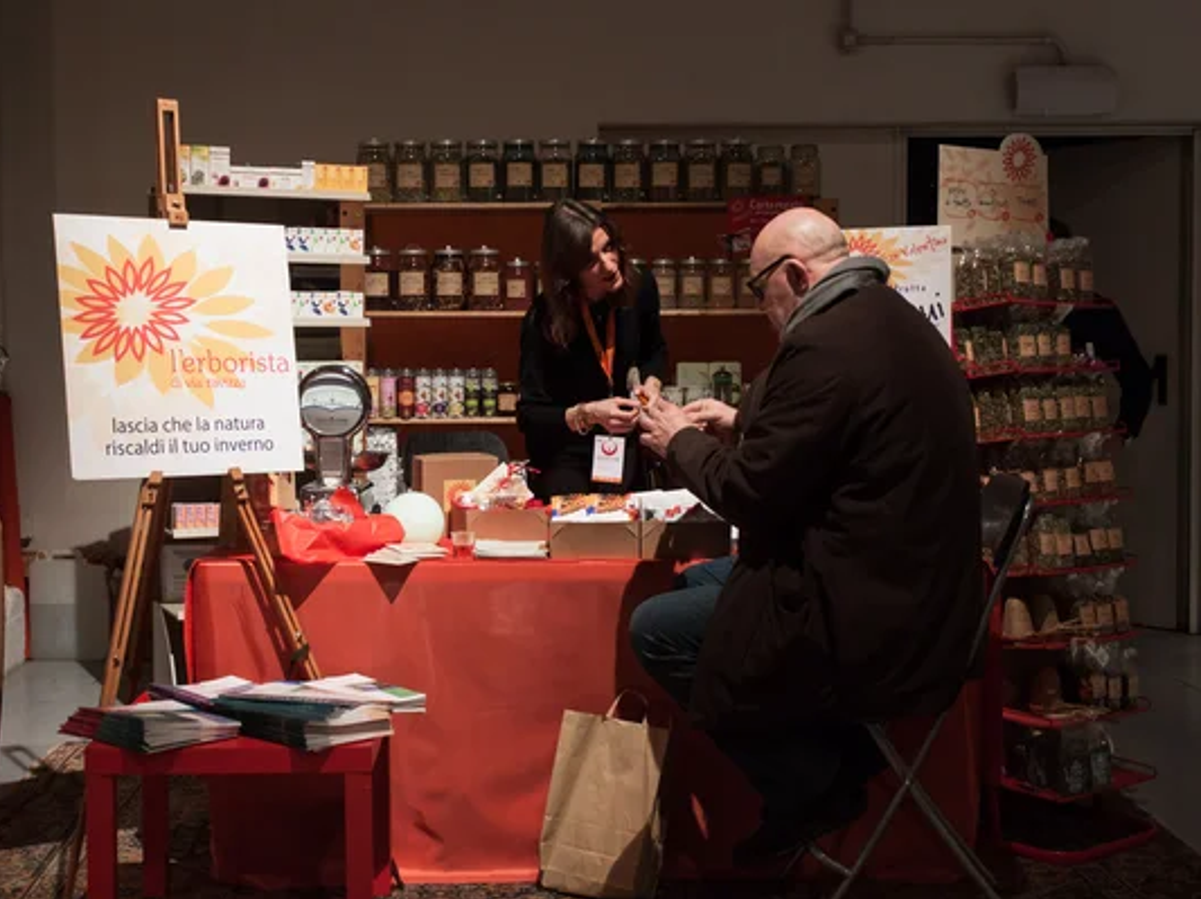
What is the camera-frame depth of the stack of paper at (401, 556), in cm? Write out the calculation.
Edges: (364, 561), (446, 548)
Real span across the view ≈ 19.7 cm
Span in pixels = √((446 - 364)² + (561 - 548)²) = 83 px
Focal length ≈ 1350 px
Depth = focal length × real span / span in pixels = 1350 × 19.7 / 83 = 320.4 cm
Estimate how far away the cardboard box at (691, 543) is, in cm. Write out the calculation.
Edges: (641, 542), (731, 540)
Real span across the view ≈ 21.3 cm
Span in pixels = √((731 - 641)² + (542 - 540)²) = 90 px
Depth = focal length × real span / span in pixels = 1350 × 21.3 / 90 = 319.5 cm
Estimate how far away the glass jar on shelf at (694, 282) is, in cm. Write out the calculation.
Edges: (692, 256), (692, 308)
Real span across the view ≈ 22.8 cm
Span in pixels = 308 - 256 = 52 px
Depth = focal length × real span / span in pixels = 1350 × 22.8 / 52 = 591.9 cm
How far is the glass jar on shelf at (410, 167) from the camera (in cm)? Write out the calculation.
Edges: (410, 140), (410, 202)
Real span across the view ≈ 27.2 cm
Span in pixels = 202 - 140 = 62 px
Depth = focal length × real span / span in pixels = 1350 × 27.2 / 62 = 592.3 cm
